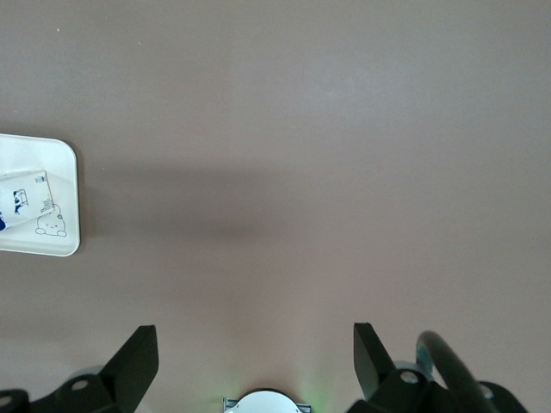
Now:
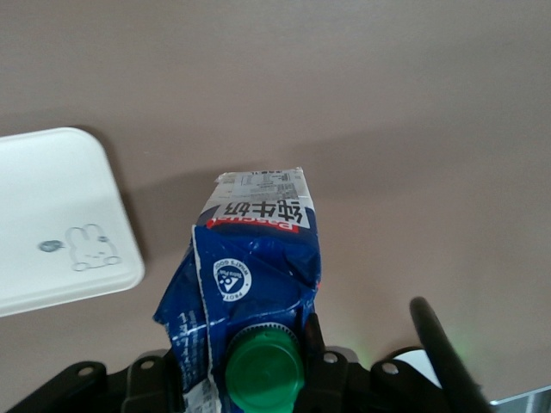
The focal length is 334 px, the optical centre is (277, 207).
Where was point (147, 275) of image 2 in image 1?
[81, 252]
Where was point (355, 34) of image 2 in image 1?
[253, 130]
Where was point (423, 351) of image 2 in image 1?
[283, 397]
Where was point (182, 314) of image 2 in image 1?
moved
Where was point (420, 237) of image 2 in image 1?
[288, 290]
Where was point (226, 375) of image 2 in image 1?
moved
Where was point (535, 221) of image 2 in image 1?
[392, 310]
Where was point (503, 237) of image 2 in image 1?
[362, 314]
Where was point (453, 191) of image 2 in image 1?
[319, 261]
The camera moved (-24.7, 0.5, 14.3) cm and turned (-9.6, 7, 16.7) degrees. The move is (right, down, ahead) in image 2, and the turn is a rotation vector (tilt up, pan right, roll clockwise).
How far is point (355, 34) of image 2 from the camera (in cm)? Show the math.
In image 1: (253, 130)
Lens distortion: small
With the camera's turn undone = (253, 130) rotated by (9.6, -7, -16.7) degrees = (178, 84)
Parallax in x = 178 - 355 = -177 px
Pixels from centre = 178 - 277 = -99 px
Depth = (focal length × move right - pixels from centre × move ahead) / parallax = (334 × (-24.7) - (-99) × 14.3) / (-177) = (-8249.8 - (-1415.7)) / (-177) = -6834.1 / (-177) = 38.6 cm
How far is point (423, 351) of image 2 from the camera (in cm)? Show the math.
In image 1: (283, 397)
Lens distortion: small
With the camera's turn undone = (283, 397) rotated by (9.6, -7, -16.7) degrees = (286, 326)
Parallax in x = 286 - 423 = -137 px
Pixels from centre = 286 - 277 = 9 px
Depth = (focal length × move right - pixels from centre × move ahead) / parallax = (334 × (-24.7) - 9 × 14.3) / (-137) = (-8249.8 - 128.7) / (-137) = -8378.5 / (-137) = 61.2 cm
